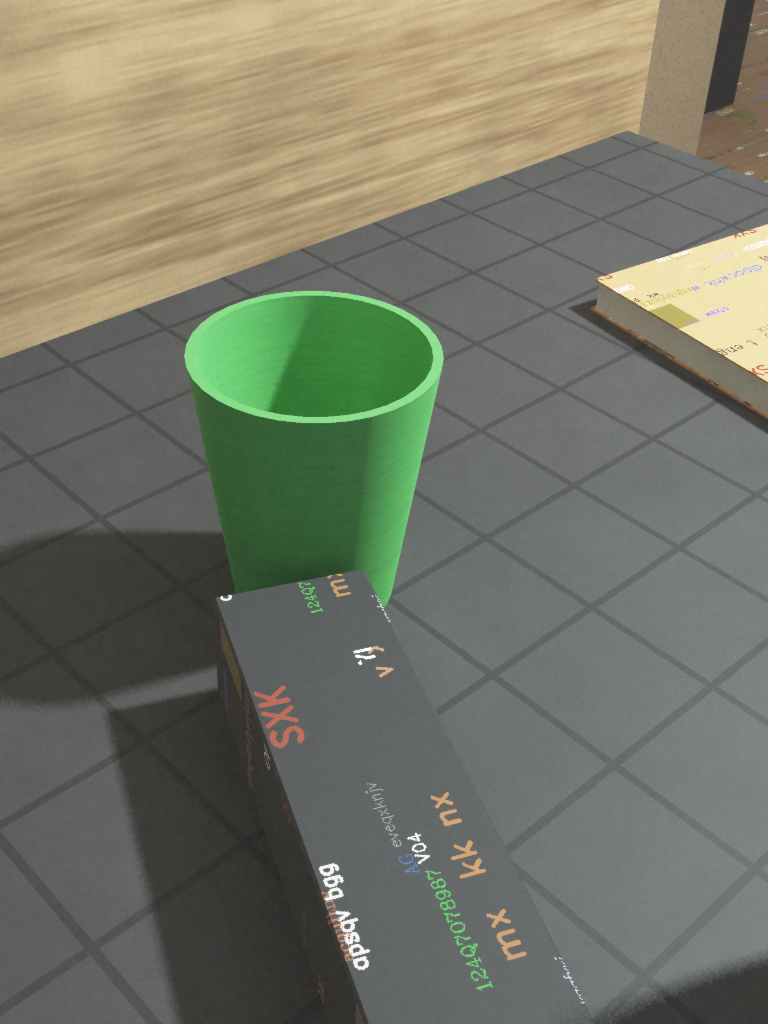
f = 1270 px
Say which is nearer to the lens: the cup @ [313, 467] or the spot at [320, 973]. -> The spot at [320, 973]
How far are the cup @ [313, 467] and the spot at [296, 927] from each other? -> Roughly 12 centimetres
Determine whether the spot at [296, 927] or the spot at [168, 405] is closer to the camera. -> The spot at [296, 927]
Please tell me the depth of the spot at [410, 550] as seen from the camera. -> Roughly 44 centimetres
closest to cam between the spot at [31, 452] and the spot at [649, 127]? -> The spot at [31, 452]
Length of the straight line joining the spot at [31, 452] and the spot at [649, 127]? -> Roughly 137 centimetres
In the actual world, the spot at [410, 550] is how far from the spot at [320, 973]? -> Roughly 17 centimetres
